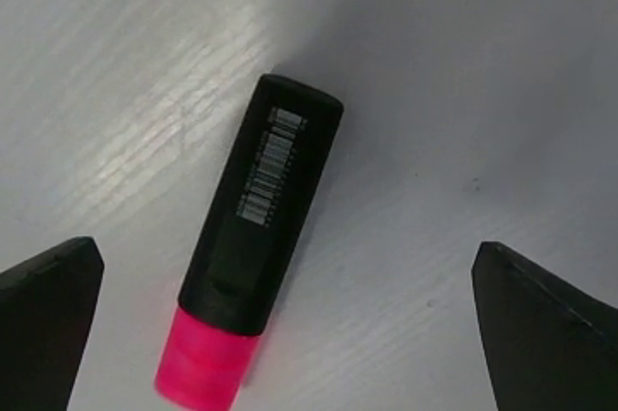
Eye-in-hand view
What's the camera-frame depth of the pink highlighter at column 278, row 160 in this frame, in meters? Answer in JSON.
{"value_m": 0.178}

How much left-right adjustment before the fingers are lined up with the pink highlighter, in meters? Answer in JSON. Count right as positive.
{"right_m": -0.003}

